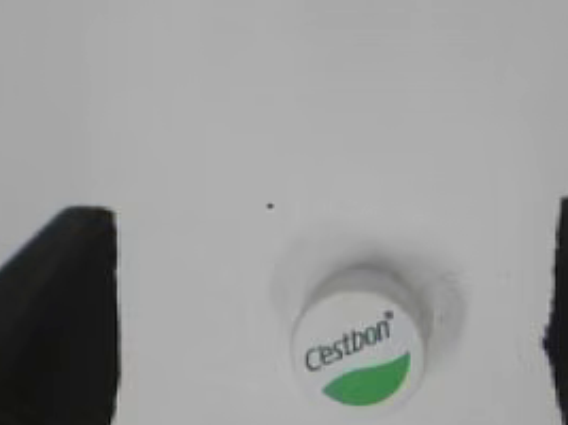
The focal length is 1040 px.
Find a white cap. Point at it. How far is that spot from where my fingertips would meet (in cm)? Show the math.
Where the fingertips would meet: pixel (337, 279), depth: about 12.1 cm
White cap: pixel (358, 343), depth: about 23.5 cm
Ahead = object depth - fingertip depth = 23.5 - 12.1 = 11.4 cm
Right of the fingertips: about 0.4 cm
Down from the fingertips: about 3.8 cm
Distance = sqrt(ahead^2 + right^2 + down^2) = sqrt(11.4^2 + 0.4^2 + 3.8^2) = 12.0 cm
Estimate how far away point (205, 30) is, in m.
0.231
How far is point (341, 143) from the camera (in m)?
0.231
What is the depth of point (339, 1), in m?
0.226
